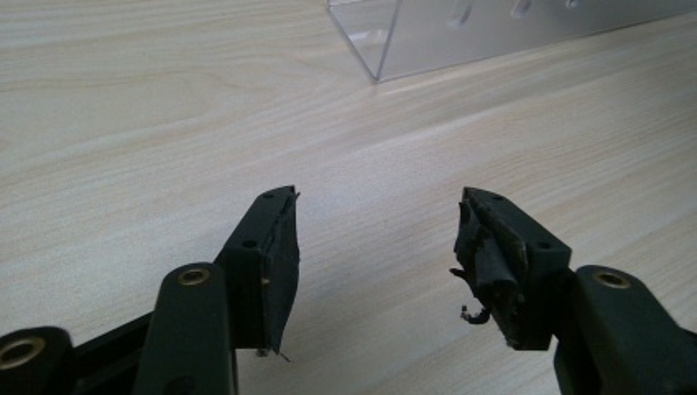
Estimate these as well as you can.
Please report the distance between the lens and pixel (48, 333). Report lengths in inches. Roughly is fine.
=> ~2 inches
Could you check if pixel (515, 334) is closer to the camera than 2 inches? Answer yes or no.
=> no
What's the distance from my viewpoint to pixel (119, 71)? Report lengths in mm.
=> ~163 millimetres
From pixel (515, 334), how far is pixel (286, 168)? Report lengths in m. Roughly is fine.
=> ~0.11 metres
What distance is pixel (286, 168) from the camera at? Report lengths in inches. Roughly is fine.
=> ~6 inches
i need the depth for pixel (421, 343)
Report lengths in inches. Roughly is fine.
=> ~5 inches
